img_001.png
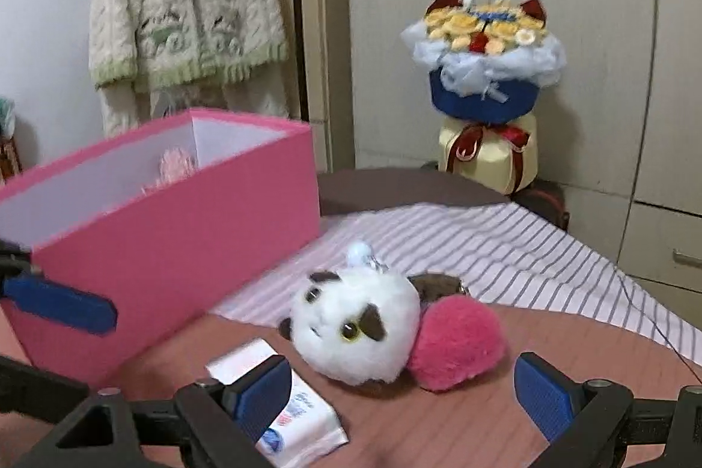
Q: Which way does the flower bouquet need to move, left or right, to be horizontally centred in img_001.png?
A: left
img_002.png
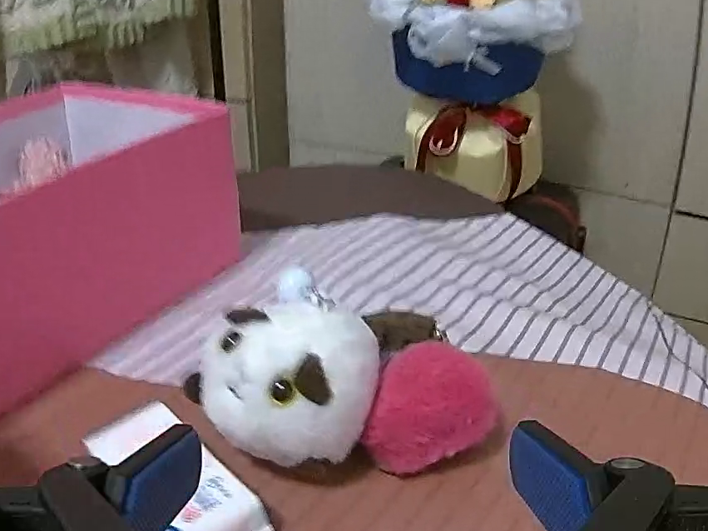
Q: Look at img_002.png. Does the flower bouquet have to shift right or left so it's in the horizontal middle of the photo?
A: left
